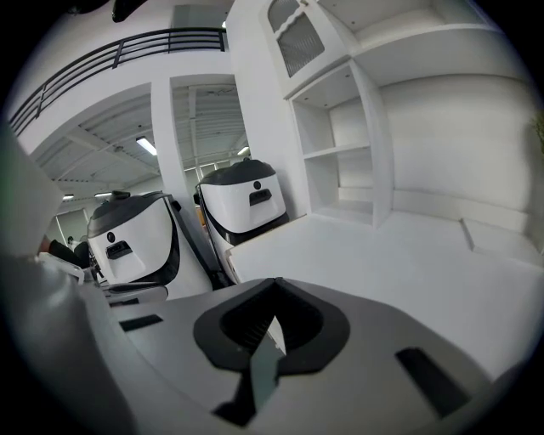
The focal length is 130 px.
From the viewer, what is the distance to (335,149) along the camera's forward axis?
0.348 m

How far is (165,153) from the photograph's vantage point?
921 mm

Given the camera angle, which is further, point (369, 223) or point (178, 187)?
point (178, 187)

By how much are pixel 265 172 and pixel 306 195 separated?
39.0 cm

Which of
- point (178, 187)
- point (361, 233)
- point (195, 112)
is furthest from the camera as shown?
point (195, 112)

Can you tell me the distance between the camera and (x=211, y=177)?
68.6 centimetres

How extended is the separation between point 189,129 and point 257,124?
250.9cm

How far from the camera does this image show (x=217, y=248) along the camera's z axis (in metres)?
0.906

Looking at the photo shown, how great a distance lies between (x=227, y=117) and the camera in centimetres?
249.7

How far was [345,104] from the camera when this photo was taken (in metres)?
0.430

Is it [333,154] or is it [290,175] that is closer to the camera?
[333,154]

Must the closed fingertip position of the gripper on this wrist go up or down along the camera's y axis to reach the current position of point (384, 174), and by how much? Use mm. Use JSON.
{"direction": "up", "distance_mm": 182}

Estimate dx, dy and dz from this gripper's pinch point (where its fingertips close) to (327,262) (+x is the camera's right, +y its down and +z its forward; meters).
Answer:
(0.122, 0.047, 0.161)

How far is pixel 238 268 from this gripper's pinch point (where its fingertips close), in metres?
0.239

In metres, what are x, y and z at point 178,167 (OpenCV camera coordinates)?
(-0.936, -0.475, 1.014)

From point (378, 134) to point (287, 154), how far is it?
27.58 inches

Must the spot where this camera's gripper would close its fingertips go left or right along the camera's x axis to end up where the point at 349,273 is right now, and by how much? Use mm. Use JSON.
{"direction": "right", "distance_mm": 151}

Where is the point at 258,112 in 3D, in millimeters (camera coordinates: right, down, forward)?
(-156, -960, 981)

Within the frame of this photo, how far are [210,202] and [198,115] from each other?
2.584m

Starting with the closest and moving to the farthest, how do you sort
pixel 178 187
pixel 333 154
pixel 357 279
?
pixel 357 279 < pixel 333 154 < pixel 178 187

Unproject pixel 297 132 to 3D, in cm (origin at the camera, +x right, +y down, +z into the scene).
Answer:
(8.2, -33.0, 44.2)

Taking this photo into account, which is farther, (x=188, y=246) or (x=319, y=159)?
(x=188, y=246)

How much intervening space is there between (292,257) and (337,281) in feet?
0.409

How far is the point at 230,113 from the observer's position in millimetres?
2351

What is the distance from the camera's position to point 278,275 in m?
0.261

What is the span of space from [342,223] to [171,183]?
4.586ft

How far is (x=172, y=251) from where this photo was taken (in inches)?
23.53
